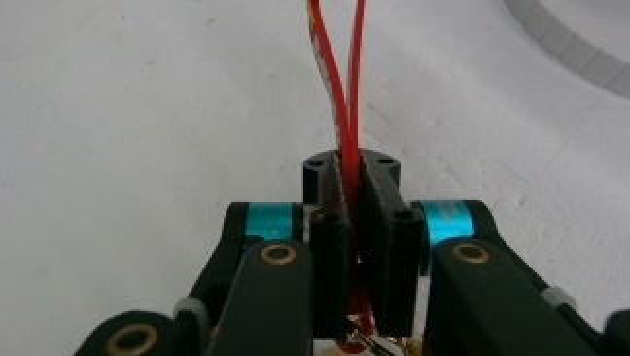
Does the camera see pixel (146,178) at a greater distance than pixel (45,49)?
Answer: no
From the viewpoint of this shot, is pixel (121,24) under 8.8 cm away?
Answer: no
What depth would a depth sensor at the camera report for pixel (582,302)? Report lengths in centimetres.
Answer: Close to 13.8 cm.
How far off is pixel (76,156) from pixel (45,49)? Report lengths in centimetres.
Answer: I'd say 6.2 cm.
